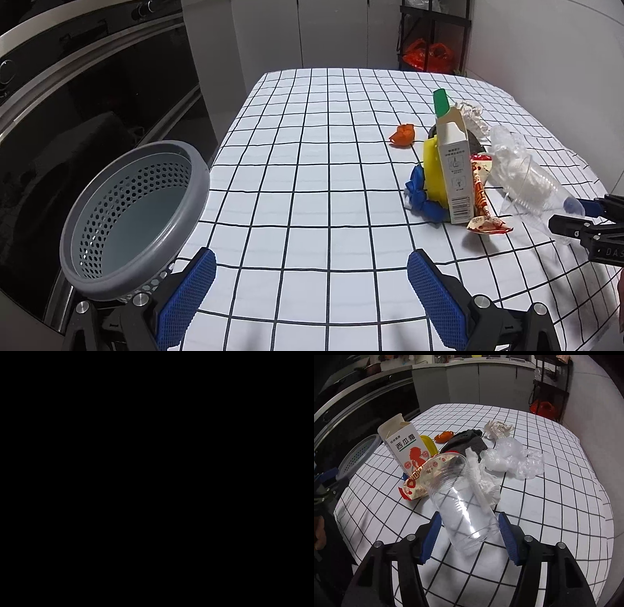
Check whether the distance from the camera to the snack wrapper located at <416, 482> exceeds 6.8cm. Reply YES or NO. YES.
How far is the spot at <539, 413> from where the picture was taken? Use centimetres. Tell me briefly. Depth: 60.1cm.
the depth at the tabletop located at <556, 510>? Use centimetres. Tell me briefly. The camera is 15.8cm from the tabletop located at <556, 510>.
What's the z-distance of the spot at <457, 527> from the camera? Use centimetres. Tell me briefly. I'd say 11.2cm.
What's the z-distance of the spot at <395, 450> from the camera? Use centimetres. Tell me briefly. Looks like 12.5cm.
